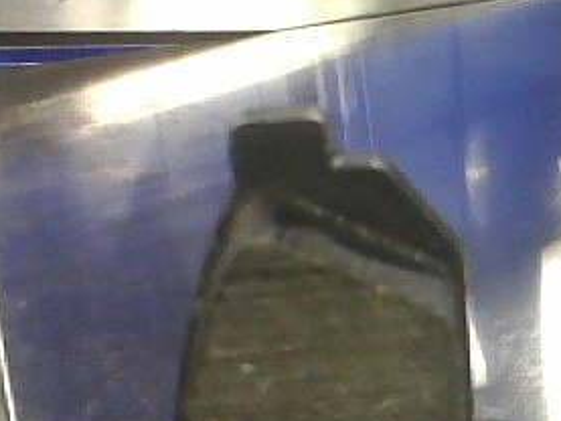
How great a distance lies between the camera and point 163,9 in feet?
2.24

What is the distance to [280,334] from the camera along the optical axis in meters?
0.10

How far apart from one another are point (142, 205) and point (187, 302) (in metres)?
0.09

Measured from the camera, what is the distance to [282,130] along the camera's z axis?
0.10 metres

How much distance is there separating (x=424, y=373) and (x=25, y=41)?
60.5 cm

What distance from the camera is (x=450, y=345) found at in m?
0.10

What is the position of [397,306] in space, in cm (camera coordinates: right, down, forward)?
(1.2, 1.0, 10.2)

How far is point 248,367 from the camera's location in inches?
4.12

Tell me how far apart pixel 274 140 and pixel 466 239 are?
43.4 centimetres

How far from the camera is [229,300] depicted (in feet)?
0.34

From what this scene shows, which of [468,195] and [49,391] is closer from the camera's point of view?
[49,391]

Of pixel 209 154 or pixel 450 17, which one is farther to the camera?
pixel 450 17

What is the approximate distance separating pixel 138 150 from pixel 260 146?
0.49 m

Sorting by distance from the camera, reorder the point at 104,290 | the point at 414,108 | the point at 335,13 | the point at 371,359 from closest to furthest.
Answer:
the point at 371,359 < the point at 104,290 < the point at 414,108 < the point at 335,13

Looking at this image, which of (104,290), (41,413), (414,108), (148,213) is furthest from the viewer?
(414,108)

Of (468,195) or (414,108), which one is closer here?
(468,195)

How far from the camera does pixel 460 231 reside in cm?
53.3

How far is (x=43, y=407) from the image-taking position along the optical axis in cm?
42.5

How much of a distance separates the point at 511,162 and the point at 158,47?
0.842 ft

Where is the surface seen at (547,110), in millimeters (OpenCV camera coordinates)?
(174, -65, 647)

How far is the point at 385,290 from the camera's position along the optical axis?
0.335 feet

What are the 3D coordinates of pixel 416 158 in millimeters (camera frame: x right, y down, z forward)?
(80, -31, 591)

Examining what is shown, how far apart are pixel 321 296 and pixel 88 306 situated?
38.7 centimetres
